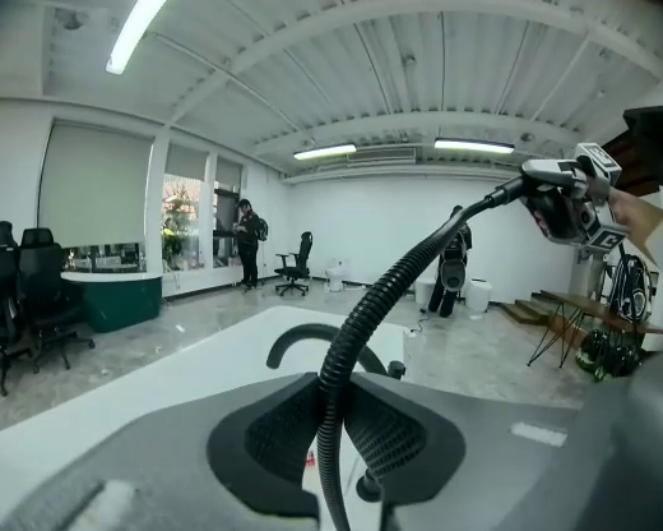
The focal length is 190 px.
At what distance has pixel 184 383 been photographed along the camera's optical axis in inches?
18.86

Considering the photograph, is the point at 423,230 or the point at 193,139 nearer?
the point at 193,139

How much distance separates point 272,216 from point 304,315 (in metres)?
3.927

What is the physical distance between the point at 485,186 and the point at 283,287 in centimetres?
462.7

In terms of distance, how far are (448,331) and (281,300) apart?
8.378ft

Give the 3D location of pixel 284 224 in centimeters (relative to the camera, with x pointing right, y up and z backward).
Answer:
(-120.5, 109.2, -488.8)

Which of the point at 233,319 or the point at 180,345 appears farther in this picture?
the point at 233,319

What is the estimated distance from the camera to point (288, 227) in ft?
16.392

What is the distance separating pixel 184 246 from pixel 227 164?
1.860 metres

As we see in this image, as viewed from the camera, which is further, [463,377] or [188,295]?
[188,295]

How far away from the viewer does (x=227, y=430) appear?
72 mm

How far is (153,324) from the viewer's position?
66.56 inches

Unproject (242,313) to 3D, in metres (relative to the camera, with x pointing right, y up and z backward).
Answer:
(-1.212, -0.645, -2.418)

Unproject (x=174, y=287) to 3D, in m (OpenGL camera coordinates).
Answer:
(-2.539, -0.322, -2.549)

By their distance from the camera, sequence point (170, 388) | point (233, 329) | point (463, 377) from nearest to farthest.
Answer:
point (170, 388), point (233, 329), point (463, 377)

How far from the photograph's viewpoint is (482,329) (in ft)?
7.120

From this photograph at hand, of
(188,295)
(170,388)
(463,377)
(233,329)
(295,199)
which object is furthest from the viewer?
(295,199)

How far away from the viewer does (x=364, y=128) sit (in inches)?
103.03

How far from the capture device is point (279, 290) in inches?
148.45

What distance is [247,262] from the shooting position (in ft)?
11.499

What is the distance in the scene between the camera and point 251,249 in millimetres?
3466

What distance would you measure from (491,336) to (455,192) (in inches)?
111.91

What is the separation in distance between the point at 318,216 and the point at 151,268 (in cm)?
359.6
